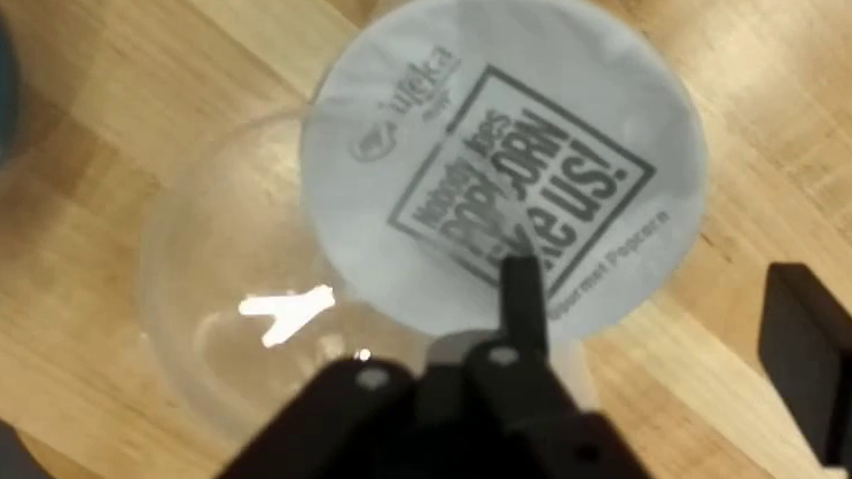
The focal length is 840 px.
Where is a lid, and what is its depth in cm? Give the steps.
Pixel: (530, 112)
Opposite edges: (304, 147), (705, 175)
Size in the image = sqrt((705 - 304)^2 + (175 - 147)^2) = 402 px
True size ≈ 7.4 cm
Depth = focal length * true size / size in the image = 840 * 7.4 / 402 = 15.5 cm
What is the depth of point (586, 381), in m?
0.25
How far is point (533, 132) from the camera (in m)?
0.15
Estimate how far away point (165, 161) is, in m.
0.26
